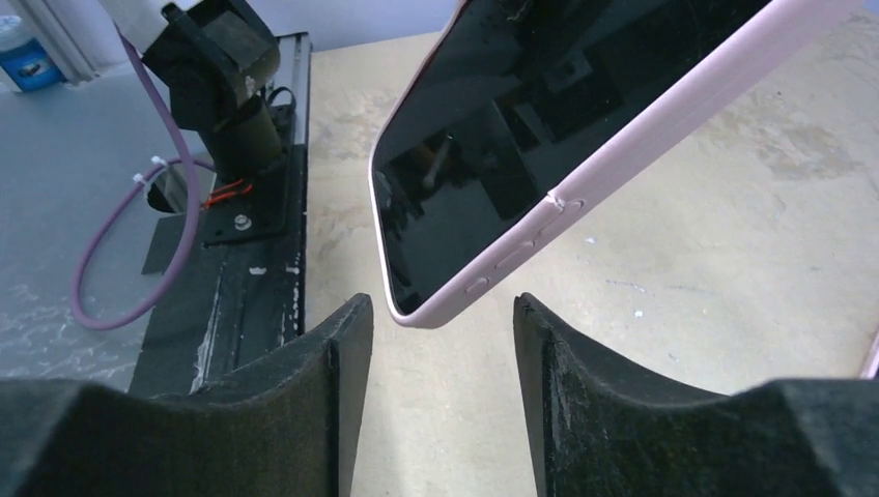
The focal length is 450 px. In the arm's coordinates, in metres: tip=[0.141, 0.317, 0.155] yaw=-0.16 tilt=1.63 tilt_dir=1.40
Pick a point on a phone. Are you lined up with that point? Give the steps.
Phone: at (563, 87)
Spot straight below the gripper: (443, 301)
Offset right in the picture: about 0.032 m
Offset up in the picture: about -0.004 m
Picture right, in the arm's axes = (cos(yaw), sin(yaw)) = (cos(-0.16), sin(-0.16)) = (0.987, -0.159)
Picture up, in the arm's axes = (-sin(yaw), cos(yaw)) = (0.159, 0.987)
Move = offset right * picture right + offset up * picture up = 0.032 * (0.987, -0.159) + (-0.004) * (0.159, 0.987) = (0.031, -0.009) m
Target = tip + move = (0.141, 0.317) + (0.031, -0.009) = (0.172, 0.308) m
Distance to move = sqrt(0.031^2 + (-0.009)^2) = 0.032 m
Lined up (within 0.02 m)? 0.032 >= 0.02, so no
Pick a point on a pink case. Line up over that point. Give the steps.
Pink case: at (693, 100)
Spot straight below the gripper: (443, 301)
Offset right in the picture: about 0.048 m
Offset up in the picture: about -0.024 m (as if seen from straight overhead; perspective puts the point's pixel above the landing spot)
Picture right, in the arm's axes = (cos(yaw), sin(yaw)) = (cos(-0.16), sin(-0.16)) = (0.987, -0.159)
Picture up, in the arm's axes = (-sin(yaw), cos(yaw)) = (0.159, 0.987)
Move = offset right * picture right + offset up * picture up = 0.048 * (0.987, -0.159) + (-0.024) * (0.159, 0.987) = (0.044, -0.031) m
Target = tip + move = (0.141, 0.317) + (0.044, -0.031) = (0.185, 0.286) m
Distance to move = sqrt(0.044^2 + (-0.031)^2) = 0.054 m
Lined up before the move (within 0.02 m)? 0.054 >= 0.02, so no
